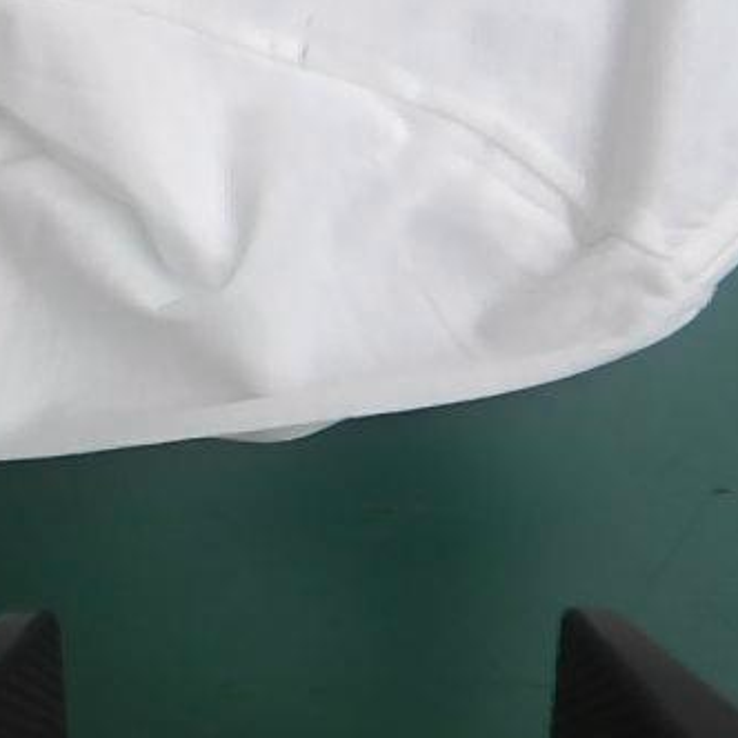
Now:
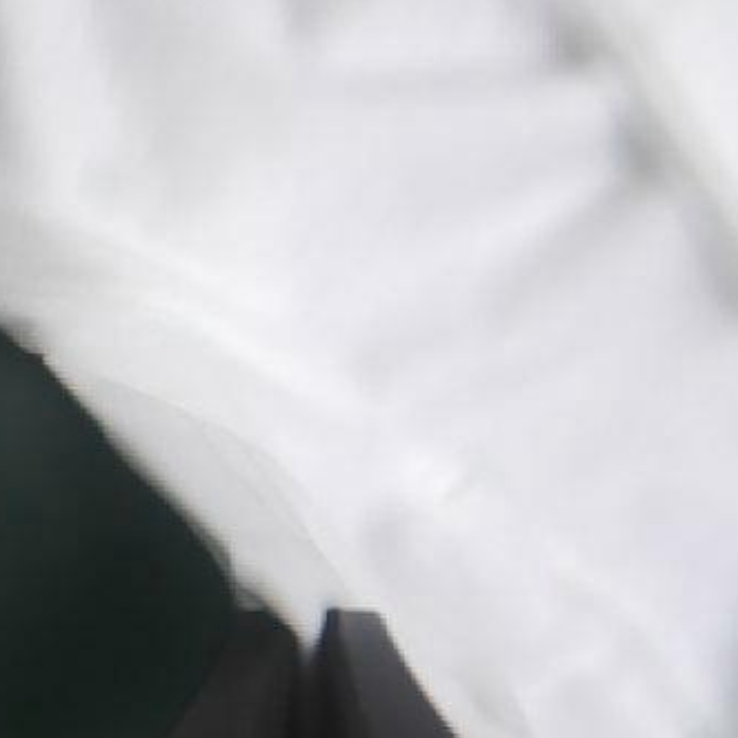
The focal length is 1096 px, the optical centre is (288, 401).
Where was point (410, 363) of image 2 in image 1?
out of view
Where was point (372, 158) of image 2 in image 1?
out of view
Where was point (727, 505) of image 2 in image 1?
[530, 45]
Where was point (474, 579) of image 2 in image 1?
[303, 138]
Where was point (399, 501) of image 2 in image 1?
[228, 86]
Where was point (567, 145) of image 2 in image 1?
out of view
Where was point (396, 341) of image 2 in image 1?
out of view
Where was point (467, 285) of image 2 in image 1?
out of view
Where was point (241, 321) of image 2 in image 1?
out of view
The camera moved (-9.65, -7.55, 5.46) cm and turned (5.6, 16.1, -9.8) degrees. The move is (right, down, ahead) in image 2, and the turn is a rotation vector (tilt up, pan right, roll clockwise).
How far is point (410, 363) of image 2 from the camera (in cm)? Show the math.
In image 1: out of view, so can't triangulate
Depth ~ 20.2 cm
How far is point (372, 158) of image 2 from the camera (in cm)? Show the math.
In image 1: out of view, so can't triangulate
Depth ~ 19.7 cm
